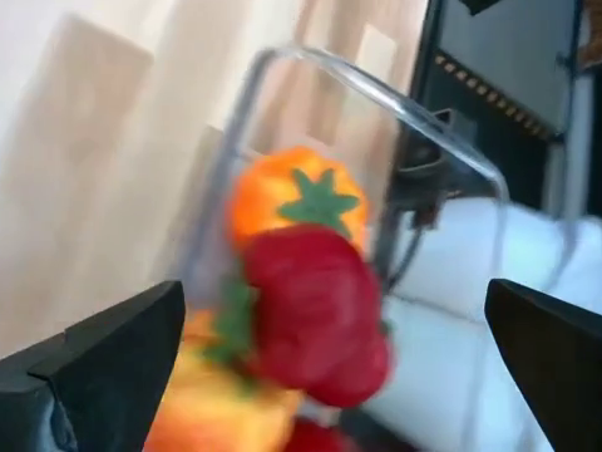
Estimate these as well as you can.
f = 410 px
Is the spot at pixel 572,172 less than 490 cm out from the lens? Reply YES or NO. YES.
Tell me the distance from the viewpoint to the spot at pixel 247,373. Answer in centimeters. 18 cm.
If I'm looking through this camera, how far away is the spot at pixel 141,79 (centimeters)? 23 cm.
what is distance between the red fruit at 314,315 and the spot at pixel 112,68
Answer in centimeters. 18 cm.
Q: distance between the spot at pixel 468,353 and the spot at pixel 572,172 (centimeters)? 189 cm.
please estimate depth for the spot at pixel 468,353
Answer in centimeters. 60 cm.
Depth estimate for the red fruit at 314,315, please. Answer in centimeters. 16 cm.
